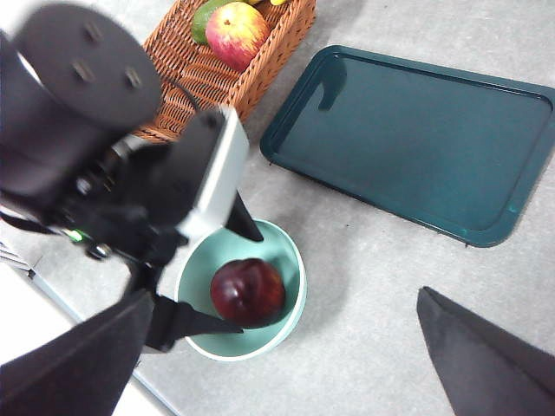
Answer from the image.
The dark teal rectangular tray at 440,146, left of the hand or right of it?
right
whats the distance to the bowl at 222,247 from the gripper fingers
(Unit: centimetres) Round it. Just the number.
24
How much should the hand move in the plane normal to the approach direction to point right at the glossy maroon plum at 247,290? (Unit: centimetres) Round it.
left by 3 and down by 11
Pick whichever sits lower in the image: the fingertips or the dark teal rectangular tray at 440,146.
the fingertips
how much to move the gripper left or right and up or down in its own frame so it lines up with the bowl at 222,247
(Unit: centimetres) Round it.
left by 6 and down by 9
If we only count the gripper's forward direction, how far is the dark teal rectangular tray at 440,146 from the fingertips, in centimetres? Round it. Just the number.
26
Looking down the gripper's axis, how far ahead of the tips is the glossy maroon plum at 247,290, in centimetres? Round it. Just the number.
17
